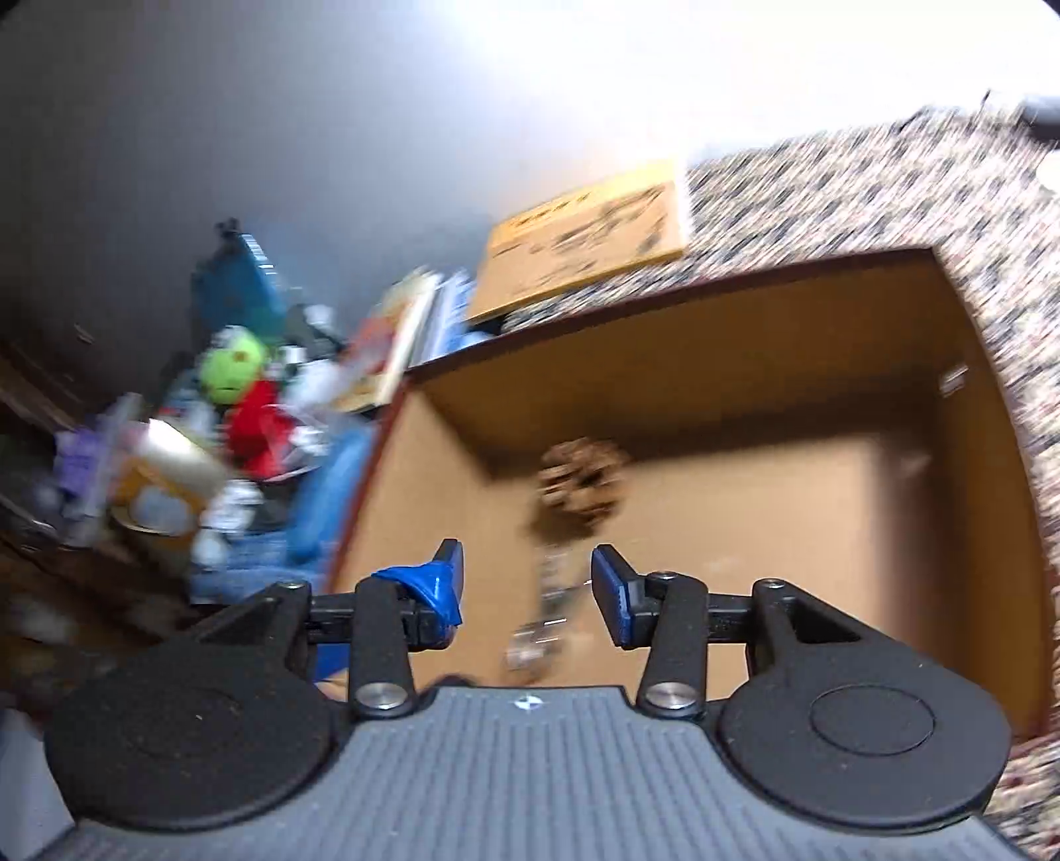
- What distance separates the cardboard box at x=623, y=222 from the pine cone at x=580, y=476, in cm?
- about 29.5 cm
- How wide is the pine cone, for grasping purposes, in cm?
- about 4.9 cm
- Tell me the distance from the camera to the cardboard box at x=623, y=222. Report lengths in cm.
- about 45.2 cm
